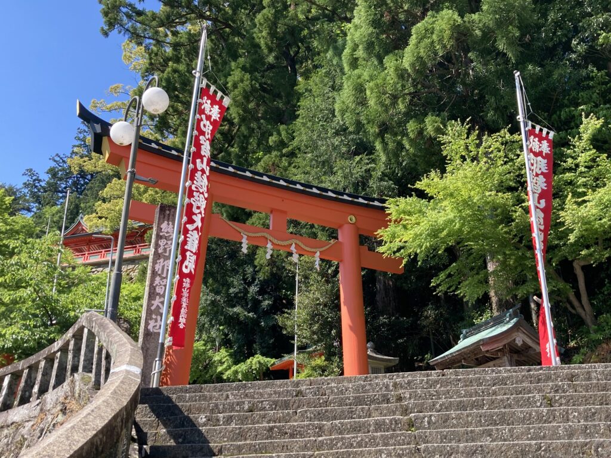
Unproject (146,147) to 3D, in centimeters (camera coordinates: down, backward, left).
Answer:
(-168, -1199, 327)

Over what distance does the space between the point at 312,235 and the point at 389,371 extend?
15.0ft

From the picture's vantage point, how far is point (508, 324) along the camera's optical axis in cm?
1066

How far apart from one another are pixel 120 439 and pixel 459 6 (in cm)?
1430

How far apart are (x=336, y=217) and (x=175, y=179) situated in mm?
4080

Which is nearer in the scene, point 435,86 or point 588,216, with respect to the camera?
point 588,216

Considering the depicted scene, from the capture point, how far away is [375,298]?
58.9ft

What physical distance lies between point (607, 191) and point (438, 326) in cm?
728

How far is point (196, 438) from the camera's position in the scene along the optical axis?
4.80 metres

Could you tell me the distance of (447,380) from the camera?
5.49 metres

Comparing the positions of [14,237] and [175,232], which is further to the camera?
[14,237]

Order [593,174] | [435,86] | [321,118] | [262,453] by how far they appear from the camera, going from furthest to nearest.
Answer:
1. [321,118]
2. [435,86]
3. [593,174]
4. [262,453]

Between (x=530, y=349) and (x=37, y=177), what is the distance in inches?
1878

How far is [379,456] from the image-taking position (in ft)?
14.0

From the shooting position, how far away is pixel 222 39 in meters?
23.6

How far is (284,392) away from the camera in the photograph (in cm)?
551

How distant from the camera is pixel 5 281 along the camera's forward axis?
40.7 ft

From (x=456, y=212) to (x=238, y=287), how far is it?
10642 millimetres

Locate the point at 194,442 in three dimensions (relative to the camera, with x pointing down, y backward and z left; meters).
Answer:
(1.75, -4.77, 0.91)

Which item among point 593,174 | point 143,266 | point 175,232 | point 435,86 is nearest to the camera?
point 175,232

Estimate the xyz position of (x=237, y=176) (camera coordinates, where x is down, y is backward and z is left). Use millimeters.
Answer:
(-1168, -13023, 1528)

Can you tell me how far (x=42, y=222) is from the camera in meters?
40.7

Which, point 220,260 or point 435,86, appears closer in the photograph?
point 435,86
